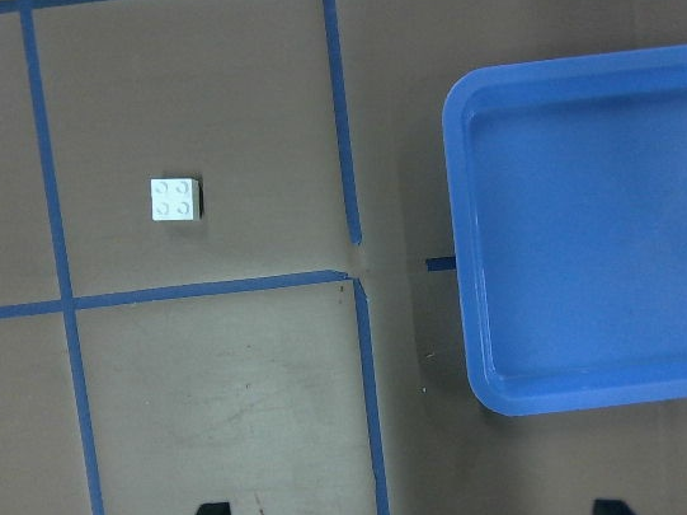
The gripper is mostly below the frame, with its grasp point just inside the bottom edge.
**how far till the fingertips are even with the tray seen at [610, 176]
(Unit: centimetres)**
32.5 centimetres

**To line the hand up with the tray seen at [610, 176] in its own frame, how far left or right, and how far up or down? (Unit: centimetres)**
right 18.1 centimetres / up 12.0 centimetres

